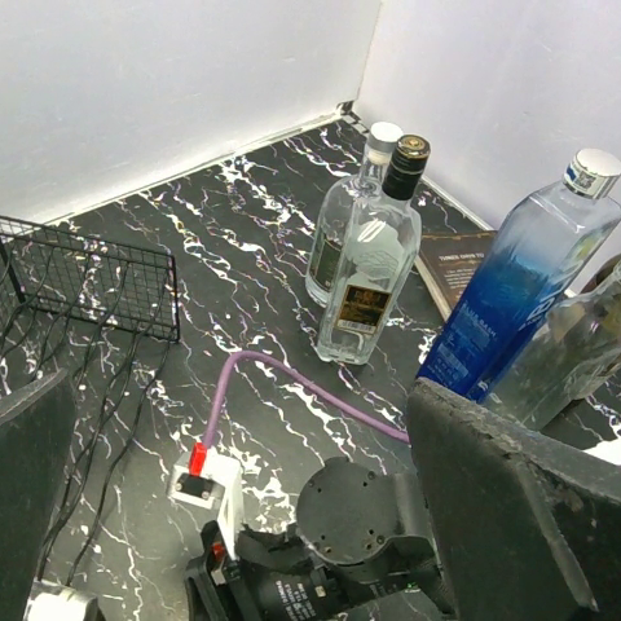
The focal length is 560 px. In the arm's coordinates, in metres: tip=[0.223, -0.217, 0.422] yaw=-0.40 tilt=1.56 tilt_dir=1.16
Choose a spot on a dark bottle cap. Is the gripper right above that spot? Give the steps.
Dark bottle cap: pixel (414, 149)
Going straight down, the gripper lands at: (203, 603)
Error right in the image ≈ 0.152 m
Error up in the image ≈ 0.306 m
Image right, in the arm's axes = (cos(yaw), sin(yaw)) = (cos(-0.40), sin(-0.40)) = (0.921, -0.389)
Image up, in the arm's axes = (-sin(yaw), cos(yaw)) = (0.389, 0.921)
Move = error right · image right + error up · image up = 0.152 · (0.921, -0.389) + 0.306 · (0.389, 0.921) = (0.259, 0.223) m
Target = tip + move = (0.223, -0.217) + (0.259, 0.223) = (0.482, 0.006) m
Distance to move = √(0.259² + 0.223²) = 0.342 m
Lined up (within 0.02 m)? 0.342 ≥ 0.02, so no
